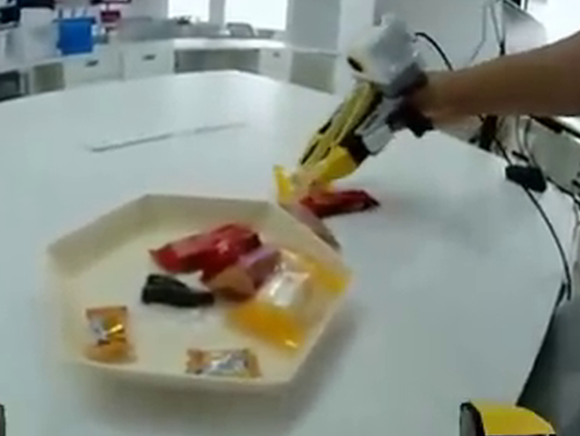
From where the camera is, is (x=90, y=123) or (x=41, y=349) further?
(x=90, y=123)

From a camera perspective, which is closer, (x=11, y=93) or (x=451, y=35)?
(x=11, y=93)

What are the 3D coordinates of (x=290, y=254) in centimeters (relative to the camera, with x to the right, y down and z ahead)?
(0.1, 2.6, 27.7)

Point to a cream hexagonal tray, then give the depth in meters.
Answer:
[110,238], 0.289 meters

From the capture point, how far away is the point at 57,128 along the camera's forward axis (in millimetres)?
606

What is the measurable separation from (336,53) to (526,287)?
4.240 metres

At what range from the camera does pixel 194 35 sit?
4.120m

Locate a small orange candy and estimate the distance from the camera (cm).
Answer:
(110, 334), 20.8 cm

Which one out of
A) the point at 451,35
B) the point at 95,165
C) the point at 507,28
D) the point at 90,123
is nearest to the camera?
the point at 95,165

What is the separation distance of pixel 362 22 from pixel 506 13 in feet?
12.872

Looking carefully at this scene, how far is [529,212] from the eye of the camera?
0.534m

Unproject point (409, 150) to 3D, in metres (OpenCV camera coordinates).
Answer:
(0.227, -0.127, 0.696)

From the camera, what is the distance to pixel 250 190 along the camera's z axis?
1.468 ft

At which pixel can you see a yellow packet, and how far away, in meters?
(278, 312), 0.237 meters

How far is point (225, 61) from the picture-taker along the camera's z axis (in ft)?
10.676

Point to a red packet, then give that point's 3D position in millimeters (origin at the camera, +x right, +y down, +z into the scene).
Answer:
(205, 245), at (-66, 21, 295)

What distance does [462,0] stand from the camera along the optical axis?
401.7cm

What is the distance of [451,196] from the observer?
52.5 centimetres

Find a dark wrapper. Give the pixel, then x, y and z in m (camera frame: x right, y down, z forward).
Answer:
(172, 290), at (-0.079, 0.049, 0.249)

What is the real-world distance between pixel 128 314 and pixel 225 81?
3.306ft

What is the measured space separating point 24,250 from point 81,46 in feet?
7.913

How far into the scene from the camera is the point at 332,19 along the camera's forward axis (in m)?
4.041
